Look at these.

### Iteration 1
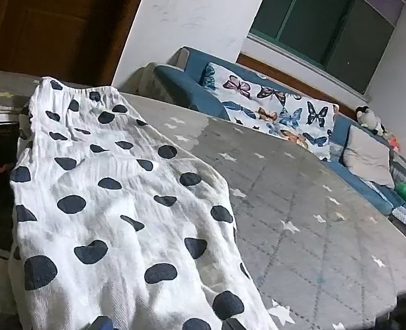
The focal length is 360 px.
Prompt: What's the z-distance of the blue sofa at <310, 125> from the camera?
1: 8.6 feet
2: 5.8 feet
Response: 1


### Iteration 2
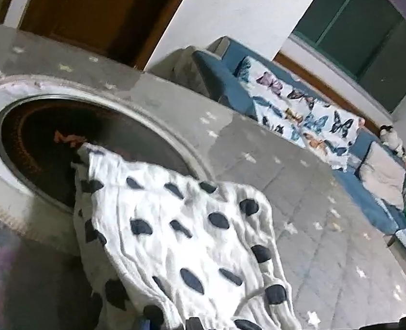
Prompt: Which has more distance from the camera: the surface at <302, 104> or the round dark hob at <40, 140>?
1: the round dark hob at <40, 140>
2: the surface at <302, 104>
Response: 2

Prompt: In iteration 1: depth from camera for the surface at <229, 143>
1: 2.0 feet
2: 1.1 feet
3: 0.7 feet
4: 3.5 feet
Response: 1

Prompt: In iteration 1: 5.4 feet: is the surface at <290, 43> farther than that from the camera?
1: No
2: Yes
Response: 2

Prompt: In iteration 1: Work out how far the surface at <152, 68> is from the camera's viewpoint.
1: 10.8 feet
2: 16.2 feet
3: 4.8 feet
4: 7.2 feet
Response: 4

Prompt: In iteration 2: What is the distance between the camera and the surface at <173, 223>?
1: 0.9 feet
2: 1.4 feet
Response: 1

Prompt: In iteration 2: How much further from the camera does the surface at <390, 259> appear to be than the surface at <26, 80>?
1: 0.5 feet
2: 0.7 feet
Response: 2

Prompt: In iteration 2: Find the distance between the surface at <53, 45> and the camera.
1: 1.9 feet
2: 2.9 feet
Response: 1

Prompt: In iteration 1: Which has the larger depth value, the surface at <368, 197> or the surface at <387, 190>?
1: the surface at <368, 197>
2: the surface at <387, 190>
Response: 2

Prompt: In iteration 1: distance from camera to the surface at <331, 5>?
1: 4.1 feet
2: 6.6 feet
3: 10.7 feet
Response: 3

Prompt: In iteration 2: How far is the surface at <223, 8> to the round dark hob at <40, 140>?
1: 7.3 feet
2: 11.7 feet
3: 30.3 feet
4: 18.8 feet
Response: 1

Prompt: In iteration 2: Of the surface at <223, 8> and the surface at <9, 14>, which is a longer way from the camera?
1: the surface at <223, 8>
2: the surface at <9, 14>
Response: 1

